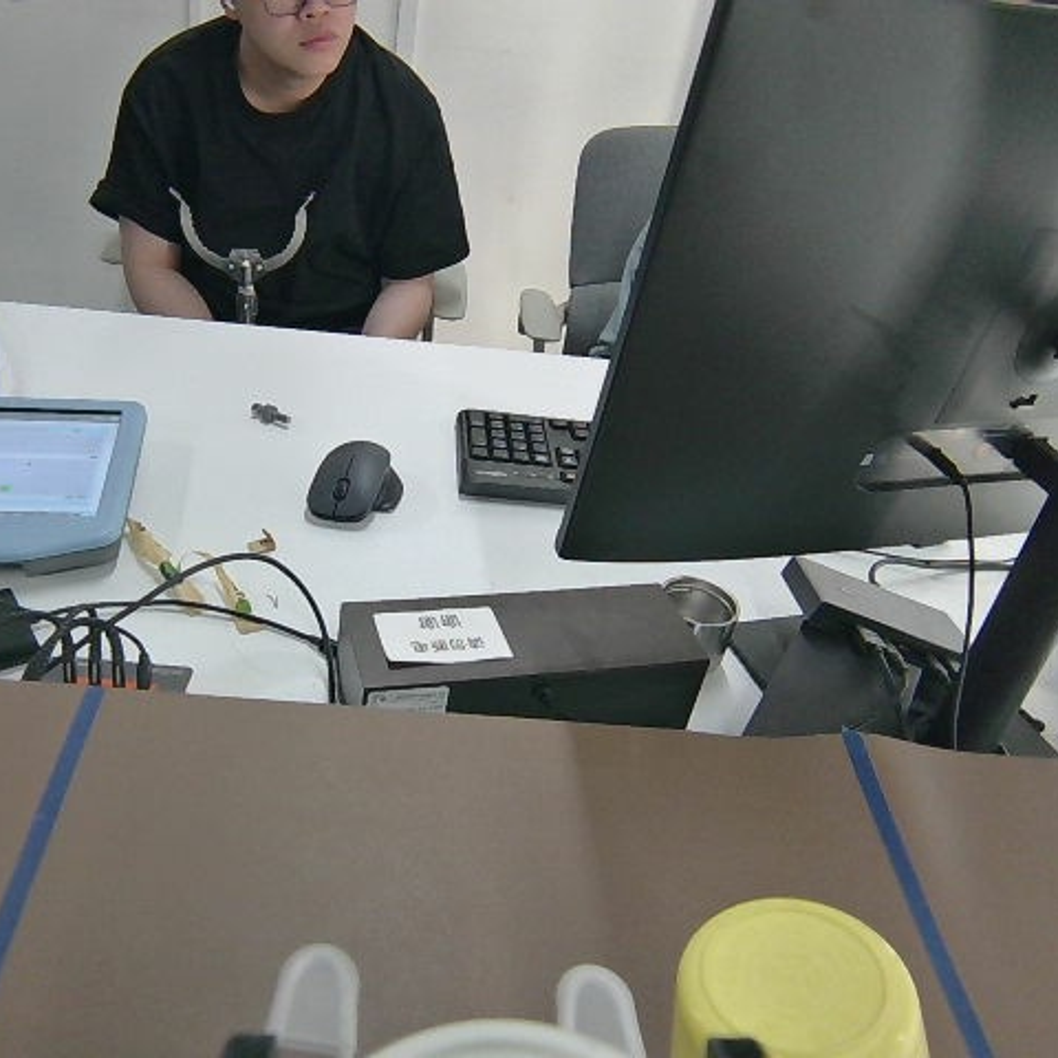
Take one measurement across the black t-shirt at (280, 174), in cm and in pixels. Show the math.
True span: about 50.0 cm
Edges: (109, 161), (457, 189)
Span in the image = sqrt((457 - 109)^2 + (189 - 161)^2) = 349 px
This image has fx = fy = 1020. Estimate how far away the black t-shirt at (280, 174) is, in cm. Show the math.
Distance = focal length * true span / span in the image = 1020 * 50.0 / 349 = 146.1 cm
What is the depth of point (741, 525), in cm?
61.1
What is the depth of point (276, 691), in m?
0.682
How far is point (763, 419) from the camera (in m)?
0.560
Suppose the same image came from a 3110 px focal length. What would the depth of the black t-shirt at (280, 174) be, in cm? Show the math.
Distance = focal length * true span / span in the image = 3110 * 50.0 / 349 = 445.6 cm
